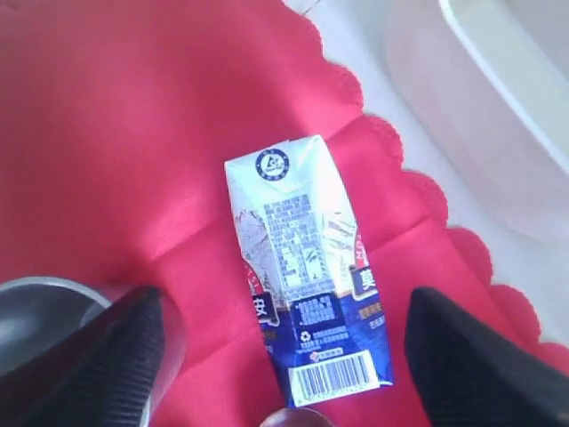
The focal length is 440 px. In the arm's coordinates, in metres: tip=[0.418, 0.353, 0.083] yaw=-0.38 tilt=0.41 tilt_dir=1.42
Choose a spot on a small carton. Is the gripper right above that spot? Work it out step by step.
Small carton: pixel (306, 317)
Spot straight below the gripper: (296, 289)
Gap right in the image ≈ 0.004 m
Gap up in the image ≈ -0.010 m
Image right, in the arm's axes = (cos(yaw), sin(yaw)) = (cos(-0.38), sin(-0.38)) = (0.929, -0.371)
Image up, in the arm's axes = (-sin(yaw), cos(yaw)) = (0.371, 0.929)
Move = gap right × image right + gap up × image up = 0.004 × (0.929, -0.371) + (-0.010) × (0.371, 0.929) = (0.000, -0.011) m
New position = tip + move = (0.418, 0.353) + (0.000, -0.011) = (0.418, 0.342) m
Length of the move = √(0.000² + (-0.011)²) = 0.011 m
Lined up (within 0.02 m)? 0.011 < 0.02, so yes
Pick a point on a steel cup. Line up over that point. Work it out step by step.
Steel cup: pixel (40, 307)
Spot straight below the gripper: (296, 289)
Gap right in the image ≈ -0.115 m
Gap up in the image ≈ -0.015 m
Image right, in the arm's axes = (cos(yaw), sin(yaw)) = (cos(-0.38), sin(-0.38)) = (0.929, -0.371)
Image up, in the arm's axes = (-sin(yaw), cos(yaw)) = (0.371, 0.929)
Move = gap right × image right + gap up × image up = -0.115 × (0.929, -0.371) + (-0.015) × (0.371, 0.929) = (-0.112, 0.029) m
New position = tip + move = (0.418, 0.353) + (-0.112, 0.029) = (0.306, 0.382) m
Length of the move = √((-0.112)² + 0.029²) = 0.116 m
Lined up before moving (within 0.02 m)? 0.116 ≥ 0.02, so no
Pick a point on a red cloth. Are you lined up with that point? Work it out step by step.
Red cloth: pixel (107, 143)
Spot straight below the gripper: (296, 289)
Gap right in the image ≈ -0.101 m
Gap up in the image ≈ 0.063 m
Image right, in the arm's axes = (cos(yaw), sin(yaw)) = (cos(-0.38), sin(-0.38)) = (0.929, -0.371)
Image up, in the arm's axes = (-sin(yaw), cos(yaw)) = (0.371, 0.929)
Move = gap right × image right + gap up × image up = -0.101 × (0.929, -0.371) + 0.063 × (0.371, 0.929) = (-0.070, 0.096) m
New position = tip + move = (0.418, 0.353) + (-0.070, 0.096) = (0.348, 0.449) m
Length of the move = √((-0.070)² + 0.096²) = 0.119 m
Lined up (within 0.02 m)? 0.119 ≥ 0.02, so no
